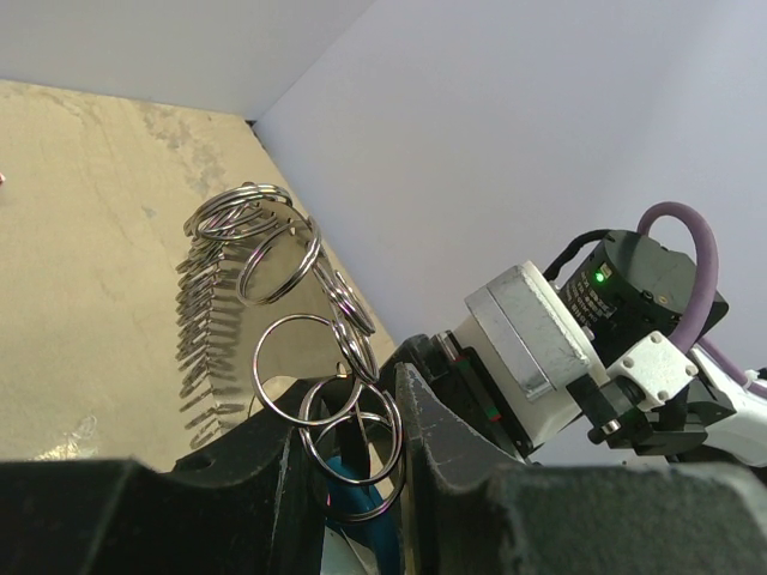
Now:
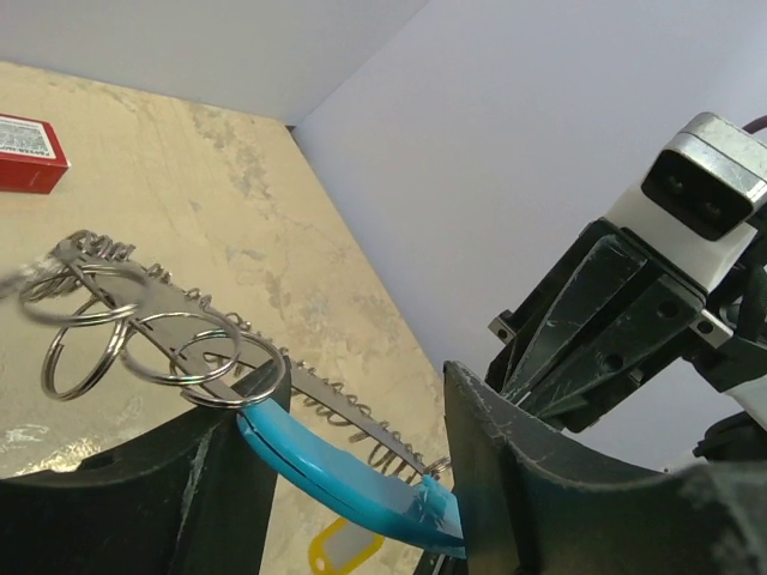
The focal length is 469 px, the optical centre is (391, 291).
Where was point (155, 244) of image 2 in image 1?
[105, 255]
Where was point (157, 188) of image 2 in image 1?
[106, 195]
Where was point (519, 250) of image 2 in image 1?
[486, 241]
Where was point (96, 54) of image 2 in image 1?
[30, 56]
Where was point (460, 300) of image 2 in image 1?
[430, 291]
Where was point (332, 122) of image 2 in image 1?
[294, 116]
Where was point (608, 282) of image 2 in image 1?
moved
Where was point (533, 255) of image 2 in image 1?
[501, 245]
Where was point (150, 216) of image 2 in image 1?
[99, 225]
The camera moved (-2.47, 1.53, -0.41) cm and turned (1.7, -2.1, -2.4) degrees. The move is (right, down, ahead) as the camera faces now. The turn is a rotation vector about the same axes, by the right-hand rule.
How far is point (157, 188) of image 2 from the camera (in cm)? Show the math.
Match in image 1: (106, 195)
Lens distortion: small
Corrected for the turn = (106, 195) rotated by (-1.7, 2.1, 2.4) degrees = (134, 200)
Parallax in x = 134 - 157 = -23 px
Pixels from centre = 134 - 391 = -257 px
Depth = (focal length · move right - pixels from centre · move ahead) / parallax = (469 · (-2.47) - (-257) · (-0.41)) / (-23) = (-1158.43 - 105.37) / (-23) = -1263.8 / (-23) = 54.9 cm
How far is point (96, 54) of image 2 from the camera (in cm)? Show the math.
Match in image 1: (30, 56)
Lens distortion: small
Corrected for the turn = (30, 56) rotated by (-1.7, 2.1, 2.4) degrees = (71, 65)
Parallax in x = 71 - 96 = -25 px
Pixels from centre = 71 - 391 = -320 px
Depth = (focal length · move right - pixels from centre · move ahead) / parallax = (469 · (-2.47) - (-320) · (-0.41)) / (-25) = (-1158.43 - 131.2) / (-25) = -1289.63 / (-25) = 51.6 cm
